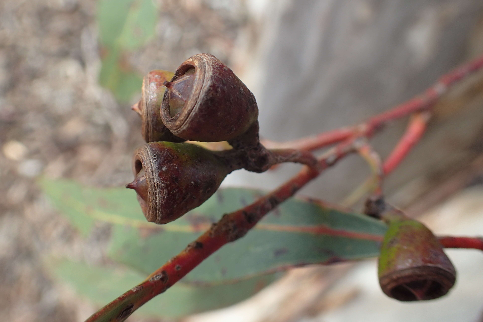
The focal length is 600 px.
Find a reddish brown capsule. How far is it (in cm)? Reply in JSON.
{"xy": [175, 178], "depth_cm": 7.4}
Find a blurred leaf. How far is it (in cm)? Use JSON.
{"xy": [237, 257], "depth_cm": 11.3}
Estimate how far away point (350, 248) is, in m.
0.106
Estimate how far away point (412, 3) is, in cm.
15.6
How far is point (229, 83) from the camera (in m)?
0.073
